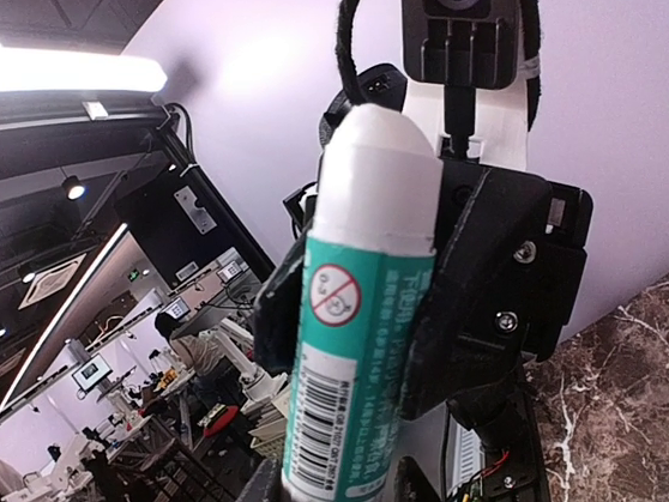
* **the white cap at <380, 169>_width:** 0.021 m
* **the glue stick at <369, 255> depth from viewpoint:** 0.065 m
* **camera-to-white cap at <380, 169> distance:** 0.064 m
